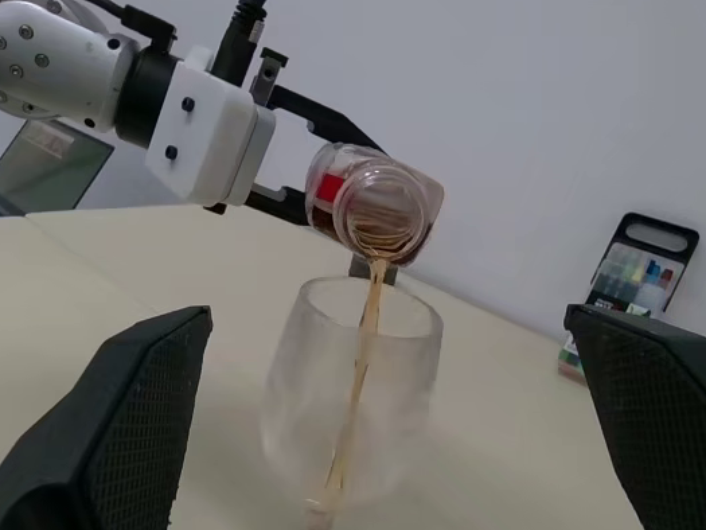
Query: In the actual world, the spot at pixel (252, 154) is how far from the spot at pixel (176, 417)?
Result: 5.4 inches
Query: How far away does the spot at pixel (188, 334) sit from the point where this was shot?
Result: 3.4 inches
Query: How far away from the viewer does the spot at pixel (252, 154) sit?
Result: 7.9 inches
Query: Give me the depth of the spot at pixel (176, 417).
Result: 3.2 inches
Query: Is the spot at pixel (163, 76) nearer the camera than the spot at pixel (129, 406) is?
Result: no
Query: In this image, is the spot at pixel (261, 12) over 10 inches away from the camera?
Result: no
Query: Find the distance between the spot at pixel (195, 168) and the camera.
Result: 7.5 inches
